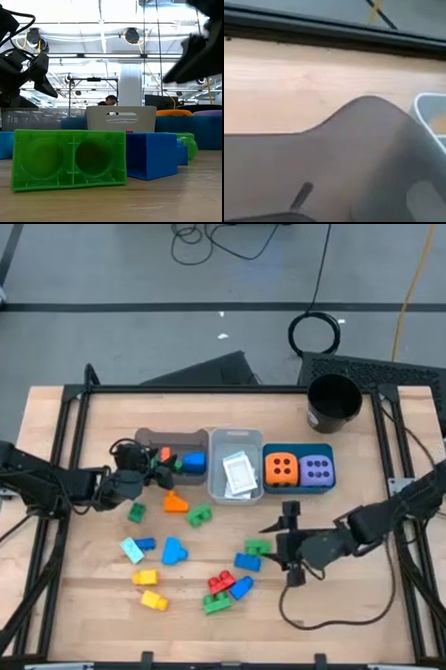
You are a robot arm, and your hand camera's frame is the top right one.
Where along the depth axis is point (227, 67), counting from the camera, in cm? Looks like 33.1 centimetres.
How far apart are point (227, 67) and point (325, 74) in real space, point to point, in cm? Just about 9.5 centimetres.
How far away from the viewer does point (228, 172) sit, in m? 0.207 metres.
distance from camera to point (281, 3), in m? Maybe 2.554 metres.
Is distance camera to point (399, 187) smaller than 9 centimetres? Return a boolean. false
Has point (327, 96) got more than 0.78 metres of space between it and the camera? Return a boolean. false
